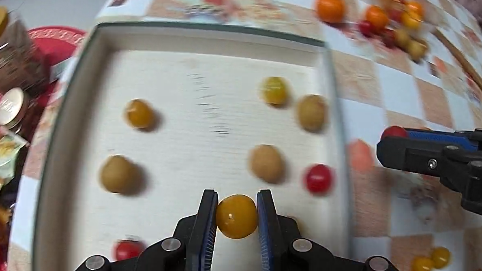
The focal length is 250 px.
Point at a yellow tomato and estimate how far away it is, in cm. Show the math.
Pixel: (236, 216)
Edge pixels: (237, 194), (237, 239)
Size in the image = 239 - 194 = 45 px
Physical size ~ 2.1 cm
Depth = focal length * physical size / size in the image = 250 * 2.1 / 45 = 11.7 cm
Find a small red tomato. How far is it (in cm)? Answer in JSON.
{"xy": [318, 178], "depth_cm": 16.7}
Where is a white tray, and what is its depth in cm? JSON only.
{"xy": [195, 83], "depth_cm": 20.5}
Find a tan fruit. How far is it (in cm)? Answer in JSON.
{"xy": [118, 174], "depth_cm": 14.6}
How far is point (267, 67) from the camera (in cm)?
22.3
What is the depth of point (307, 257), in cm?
7.1
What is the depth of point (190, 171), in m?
0.175
